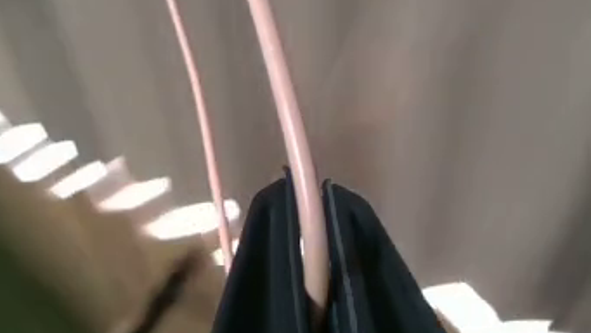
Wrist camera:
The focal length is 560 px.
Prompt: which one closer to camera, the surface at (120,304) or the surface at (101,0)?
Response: the surface at (101,0)

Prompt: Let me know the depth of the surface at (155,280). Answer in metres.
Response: 1.32 meters

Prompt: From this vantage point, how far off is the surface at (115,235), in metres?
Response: 1.40 meters

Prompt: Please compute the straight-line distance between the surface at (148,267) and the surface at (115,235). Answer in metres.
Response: 0.14 meters

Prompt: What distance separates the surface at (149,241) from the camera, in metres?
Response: 1.38 meters

